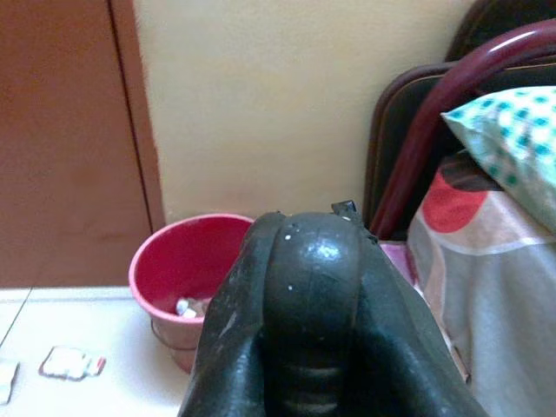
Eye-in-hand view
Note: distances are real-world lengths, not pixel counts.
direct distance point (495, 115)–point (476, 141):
41 mm.
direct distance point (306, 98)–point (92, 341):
736 mm.
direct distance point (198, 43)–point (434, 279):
538 mm.
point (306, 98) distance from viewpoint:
641 mm.
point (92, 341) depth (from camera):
824 mm.
